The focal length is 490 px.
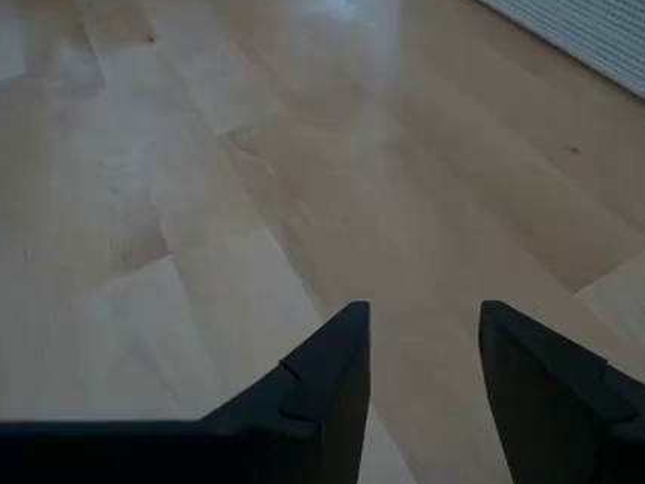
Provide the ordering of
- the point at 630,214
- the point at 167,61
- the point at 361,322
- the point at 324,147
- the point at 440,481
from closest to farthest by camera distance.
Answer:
the point at 361,322, the point at 440,481, the point at 630,214, the point at 324,147, the point at 167,61

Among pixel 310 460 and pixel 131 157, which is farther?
pixel 131 157

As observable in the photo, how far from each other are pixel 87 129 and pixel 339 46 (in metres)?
0.164

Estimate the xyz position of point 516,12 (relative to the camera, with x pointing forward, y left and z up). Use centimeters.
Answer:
(31.0, -12.9, 15.2)

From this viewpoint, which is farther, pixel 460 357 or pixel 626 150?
pixel 626 150

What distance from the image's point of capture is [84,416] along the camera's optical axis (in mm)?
187

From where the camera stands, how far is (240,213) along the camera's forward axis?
0.241 m

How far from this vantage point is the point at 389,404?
169mm

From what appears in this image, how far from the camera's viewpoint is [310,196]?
24.1 cm

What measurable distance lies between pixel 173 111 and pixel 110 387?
6.82 inches

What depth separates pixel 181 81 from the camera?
324 millimetres

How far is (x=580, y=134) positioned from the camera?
0.785ft

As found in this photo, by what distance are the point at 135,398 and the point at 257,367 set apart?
1.76 inches

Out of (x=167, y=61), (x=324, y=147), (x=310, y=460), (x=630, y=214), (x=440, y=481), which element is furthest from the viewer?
(x=167, y=61)

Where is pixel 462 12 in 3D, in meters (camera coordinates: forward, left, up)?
(0.332, -0.098, 0.160)

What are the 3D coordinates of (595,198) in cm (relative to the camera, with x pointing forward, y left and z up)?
(21.1, -12.4, 2.0)

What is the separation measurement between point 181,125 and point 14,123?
109 mm

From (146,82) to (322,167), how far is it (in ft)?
0.497

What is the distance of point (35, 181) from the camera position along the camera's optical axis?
11.02 inches

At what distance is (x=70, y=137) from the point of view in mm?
301

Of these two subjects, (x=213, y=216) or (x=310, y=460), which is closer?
(x=310, y=460)

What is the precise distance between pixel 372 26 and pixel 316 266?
0.205 m

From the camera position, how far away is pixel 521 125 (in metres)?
0.250
